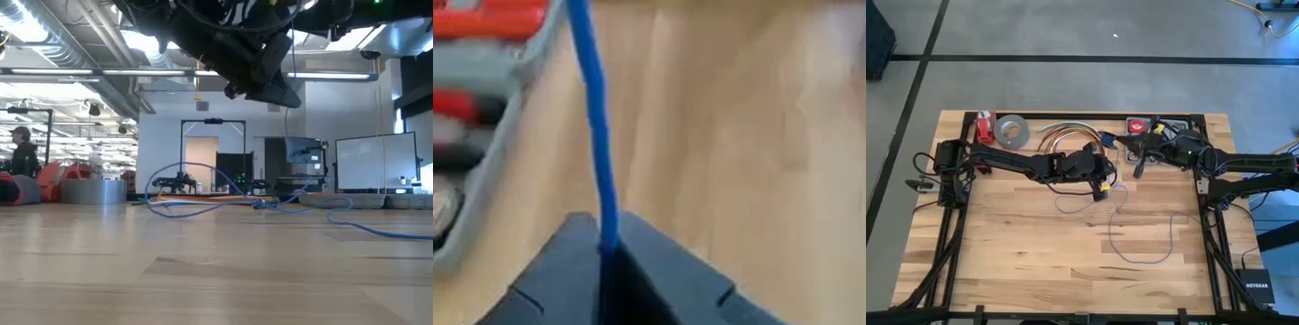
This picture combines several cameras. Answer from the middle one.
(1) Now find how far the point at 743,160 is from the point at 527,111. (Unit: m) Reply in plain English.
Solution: Around 0.122 meters.
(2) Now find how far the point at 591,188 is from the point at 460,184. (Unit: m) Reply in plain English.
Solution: Around 0.067 meters.
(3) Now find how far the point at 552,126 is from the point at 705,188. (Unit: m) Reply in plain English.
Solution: Around 0.092 meters.
